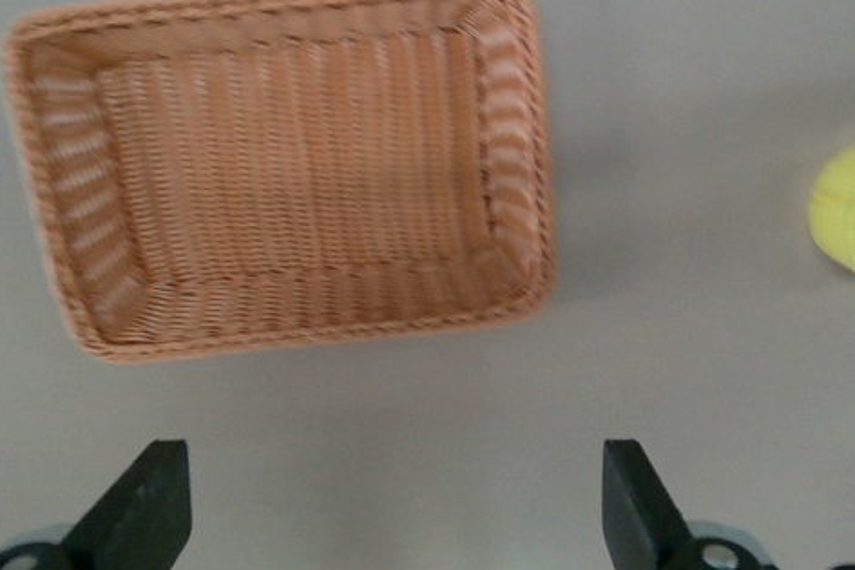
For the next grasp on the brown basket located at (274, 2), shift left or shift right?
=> left
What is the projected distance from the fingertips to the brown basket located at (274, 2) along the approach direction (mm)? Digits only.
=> 292
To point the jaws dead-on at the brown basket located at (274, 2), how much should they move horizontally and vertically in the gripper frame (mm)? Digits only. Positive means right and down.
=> -96, -156
